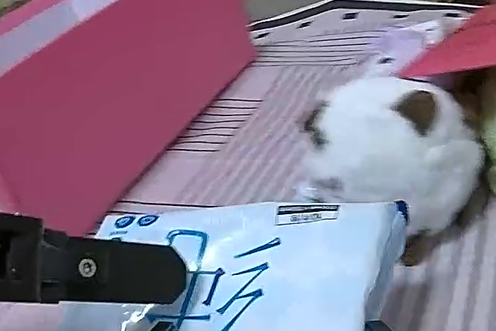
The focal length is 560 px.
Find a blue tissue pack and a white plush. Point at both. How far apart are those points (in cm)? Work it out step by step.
Blue tissue pack: pixel (275, 306), depth ≈ 15.5 cm
White plush: pixel (367, 147), depth ≈ 22.0 cm
Difference in the image plane ≈ 6.4 cm
Depth difference = 22.0 - 15.5 = 6.5 cm
Straight-line distance = sqrt(difference in the image plane^2 + depth difference^2) = sqrt(6.4^2 + 6.5^2) = 9.1 cm
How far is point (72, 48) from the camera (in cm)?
30.7
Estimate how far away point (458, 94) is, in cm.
23.6
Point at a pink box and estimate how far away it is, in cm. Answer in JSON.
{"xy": [43, 117], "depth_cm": 29.2}
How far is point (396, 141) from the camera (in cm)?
21.8
